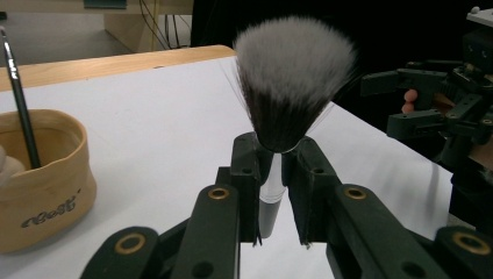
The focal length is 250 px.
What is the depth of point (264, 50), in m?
0.070
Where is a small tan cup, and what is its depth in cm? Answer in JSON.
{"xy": [47, 193], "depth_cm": 17.1}
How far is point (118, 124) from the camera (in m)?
0.316
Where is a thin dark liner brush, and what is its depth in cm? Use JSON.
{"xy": [14, 77], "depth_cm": 18.1}
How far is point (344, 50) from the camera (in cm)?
7.0
